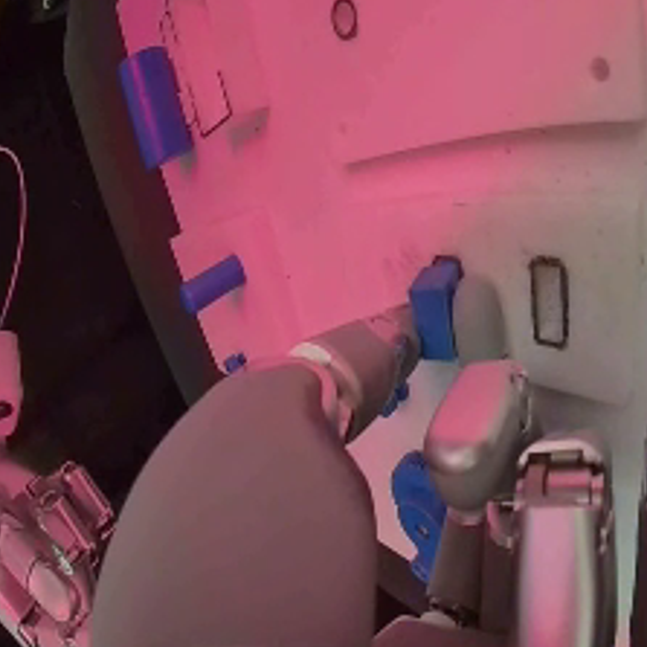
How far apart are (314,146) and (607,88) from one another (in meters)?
0.118

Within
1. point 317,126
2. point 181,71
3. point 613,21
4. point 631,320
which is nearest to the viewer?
point 613,21

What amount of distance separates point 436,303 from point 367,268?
4.9 centimetres

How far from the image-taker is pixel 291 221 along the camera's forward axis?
0.666ft

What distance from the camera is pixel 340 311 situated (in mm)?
198

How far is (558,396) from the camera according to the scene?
125mm

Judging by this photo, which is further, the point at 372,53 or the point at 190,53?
the point at 190,53

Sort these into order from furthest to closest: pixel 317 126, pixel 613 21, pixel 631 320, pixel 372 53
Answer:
1. pixel 317 126
2. pixel 372 53
3. pixel 631 320
4. pixel 613 21

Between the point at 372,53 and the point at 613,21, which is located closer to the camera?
the point at 613,21

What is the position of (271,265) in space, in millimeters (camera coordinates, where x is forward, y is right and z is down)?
(231, -30, -27)

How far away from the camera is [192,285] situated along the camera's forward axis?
9.02 inches

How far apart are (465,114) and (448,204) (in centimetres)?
2.9

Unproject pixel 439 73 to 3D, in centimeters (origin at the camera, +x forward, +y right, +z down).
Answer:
(11.0, 3.2, -6.2)

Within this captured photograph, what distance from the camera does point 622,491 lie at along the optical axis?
114 millimetres

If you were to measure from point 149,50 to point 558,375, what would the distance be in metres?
0.262

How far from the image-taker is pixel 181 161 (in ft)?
0.905

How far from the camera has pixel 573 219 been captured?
0.326 feet

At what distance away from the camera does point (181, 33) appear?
0.193 metres

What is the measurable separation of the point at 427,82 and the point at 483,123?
0.021 metres

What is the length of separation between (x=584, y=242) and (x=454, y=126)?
0.159 feet

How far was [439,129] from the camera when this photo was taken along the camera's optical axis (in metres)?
0.117

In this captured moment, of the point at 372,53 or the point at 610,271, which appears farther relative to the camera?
the point at 372,53

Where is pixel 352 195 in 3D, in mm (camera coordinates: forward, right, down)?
(164, 11, -43)
